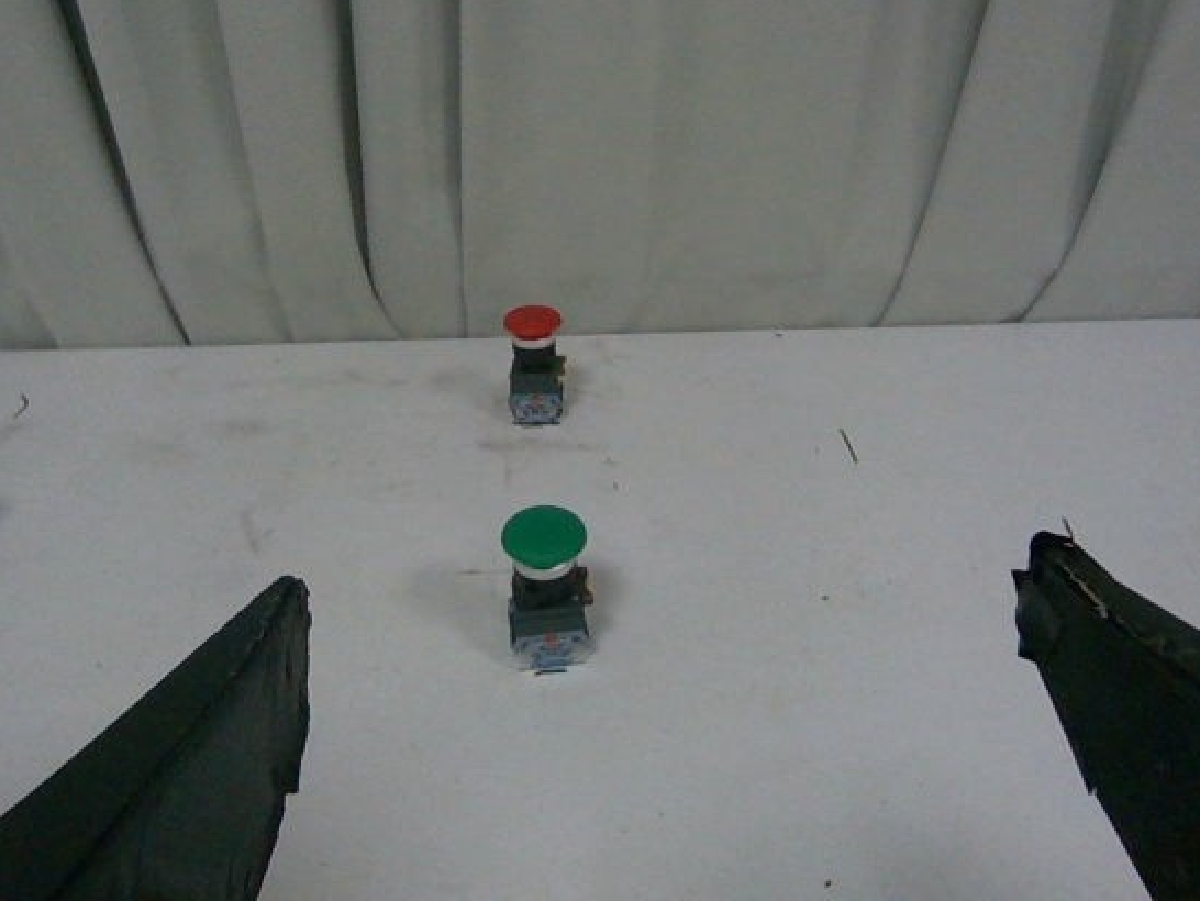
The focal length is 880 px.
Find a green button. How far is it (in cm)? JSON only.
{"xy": [543, 537], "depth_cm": 39.4}
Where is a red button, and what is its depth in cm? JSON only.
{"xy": [532, 324], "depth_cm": 56.8}
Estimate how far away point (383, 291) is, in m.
0.68
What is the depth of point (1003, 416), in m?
0.60
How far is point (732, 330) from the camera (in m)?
0.70
